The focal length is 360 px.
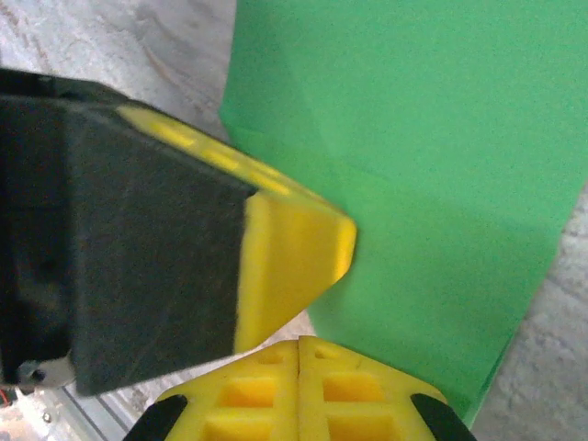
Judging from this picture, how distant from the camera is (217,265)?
0.068 m

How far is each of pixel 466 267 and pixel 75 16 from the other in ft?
0.634

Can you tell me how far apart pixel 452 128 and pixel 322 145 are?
0.112 feet

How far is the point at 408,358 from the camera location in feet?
0.317

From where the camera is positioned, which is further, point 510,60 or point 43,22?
point 43,22

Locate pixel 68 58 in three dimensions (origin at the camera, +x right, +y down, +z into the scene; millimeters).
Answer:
(-111, -80, 174)

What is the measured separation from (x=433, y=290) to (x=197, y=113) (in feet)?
0.319

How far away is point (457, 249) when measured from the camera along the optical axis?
84 millimetres

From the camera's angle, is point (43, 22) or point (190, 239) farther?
point (43, 22)

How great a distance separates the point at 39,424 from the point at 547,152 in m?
0.394

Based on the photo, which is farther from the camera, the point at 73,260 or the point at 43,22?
the point at 43,22

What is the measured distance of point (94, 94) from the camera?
80 mm

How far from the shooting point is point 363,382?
0.071 metres

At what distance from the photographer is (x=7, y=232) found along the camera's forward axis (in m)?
0.066

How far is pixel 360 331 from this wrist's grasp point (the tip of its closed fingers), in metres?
0.021

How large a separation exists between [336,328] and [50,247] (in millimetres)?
77

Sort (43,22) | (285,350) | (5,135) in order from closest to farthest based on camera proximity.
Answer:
(5,135), (285,350), (43,22)

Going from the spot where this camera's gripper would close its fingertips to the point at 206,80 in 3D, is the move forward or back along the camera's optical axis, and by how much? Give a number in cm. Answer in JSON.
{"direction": "forward", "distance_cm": 2.9}

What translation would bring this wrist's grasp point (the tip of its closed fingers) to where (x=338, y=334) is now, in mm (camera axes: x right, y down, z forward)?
(12, -1, 15)

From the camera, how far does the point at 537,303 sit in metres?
0.077

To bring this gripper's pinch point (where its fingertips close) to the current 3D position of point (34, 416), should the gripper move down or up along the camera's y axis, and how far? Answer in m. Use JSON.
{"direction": "down", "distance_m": 0.131}

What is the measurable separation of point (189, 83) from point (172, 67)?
0.037 ft

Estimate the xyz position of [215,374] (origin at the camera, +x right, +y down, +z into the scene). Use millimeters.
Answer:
(-16, 31, 72)

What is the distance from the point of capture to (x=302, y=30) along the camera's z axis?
9.8 cm

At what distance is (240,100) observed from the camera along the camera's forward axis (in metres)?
0.115

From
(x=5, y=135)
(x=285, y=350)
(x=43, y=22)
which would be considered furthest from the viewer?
(x=43, y=22)

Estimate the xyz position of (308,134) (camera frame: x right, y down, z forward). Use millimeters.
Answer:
(4, -25, 103)
